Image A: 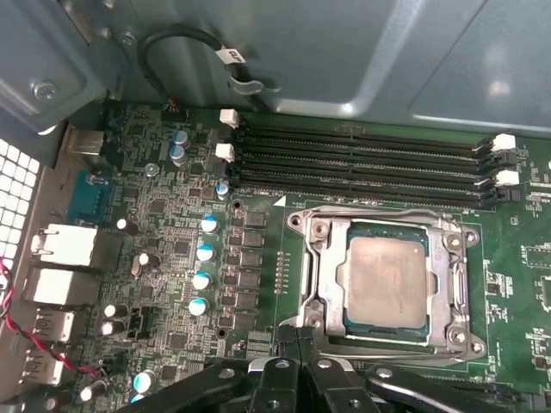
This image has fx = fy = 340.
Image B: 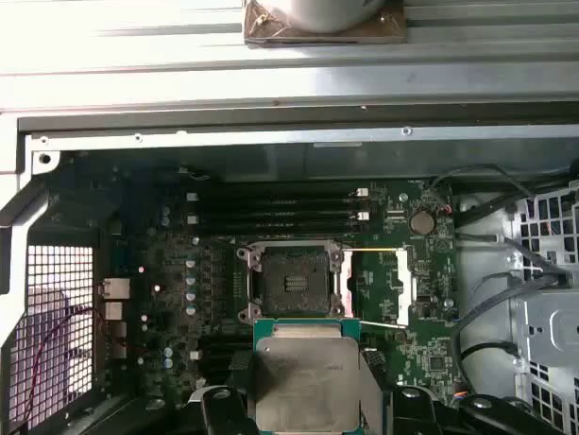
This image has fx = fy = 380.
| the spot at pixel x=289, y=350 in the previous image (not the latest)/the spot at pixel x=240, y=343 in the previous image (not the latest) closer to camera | spot at pixel x=289, y=350 in the previous image (not the latest) |
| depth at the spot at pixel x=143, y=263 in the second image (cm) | 33.4 |
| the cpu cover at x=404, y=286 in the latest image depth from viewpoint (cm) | 33.1 |
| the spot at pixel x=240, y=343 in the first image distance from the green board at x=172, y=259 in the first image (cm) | 5.5 |
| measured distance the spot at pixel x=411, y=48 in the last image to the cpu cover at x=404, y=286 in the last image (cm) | 23.4 |
